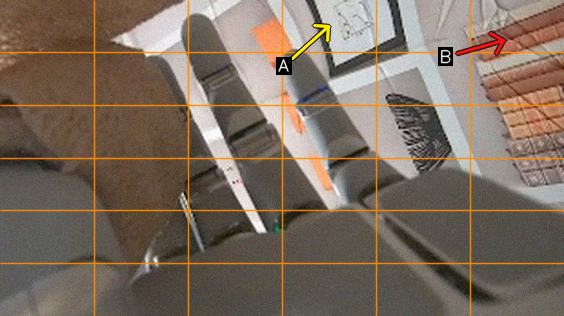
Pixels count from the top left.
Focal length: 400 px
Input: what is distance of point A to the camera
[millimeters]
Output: 542
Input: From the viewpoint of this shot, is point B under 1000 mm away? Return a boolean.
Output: true
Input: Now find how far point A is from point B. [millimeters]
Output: 177
